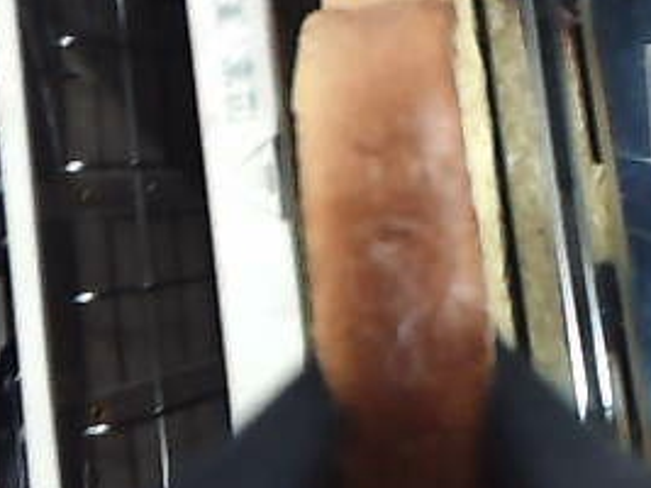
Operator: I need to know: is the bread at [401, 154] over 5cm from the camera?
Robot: Yes
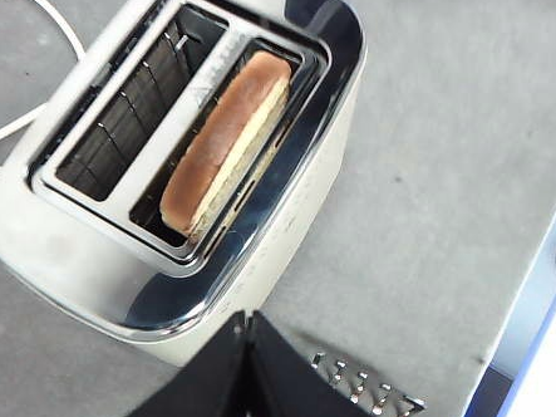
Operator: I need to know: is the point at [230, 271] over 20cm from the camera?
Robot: Yes
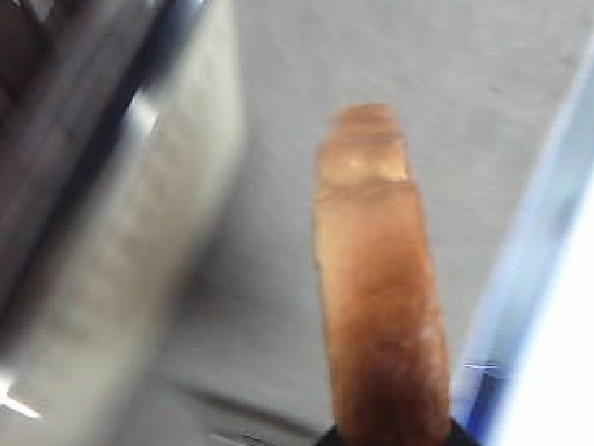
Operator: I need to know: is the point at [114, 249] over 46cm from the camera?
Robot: No
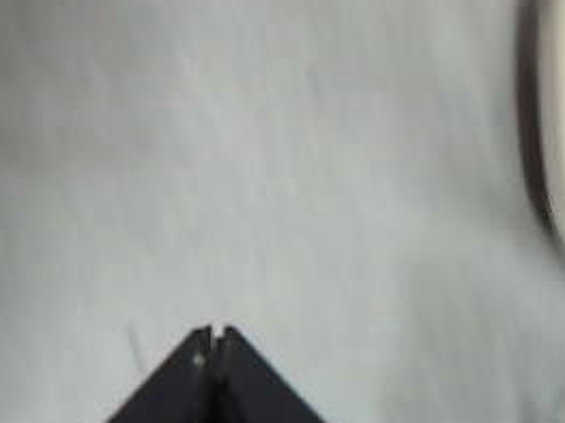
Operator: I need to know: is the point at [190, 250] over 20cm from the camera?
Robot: Yes
